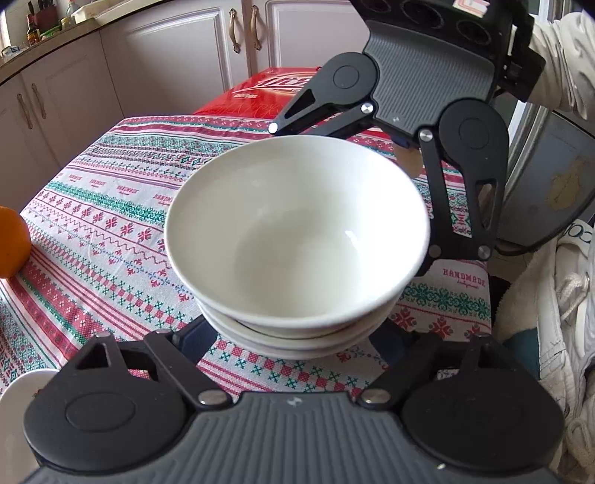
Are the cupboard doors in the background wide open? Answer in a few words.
No, they are closed.
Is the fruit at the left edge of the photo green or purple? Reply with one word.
Orange
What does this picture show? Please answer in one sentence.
A robotic gripper holds stacked white bowls above a table with a patterned cloth in a kitchen, with another gripper reaching in from the upper right.
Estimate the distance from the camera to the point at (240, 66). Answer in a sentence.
The range from the camera to the point at (240, 66) is 68.3 cm.
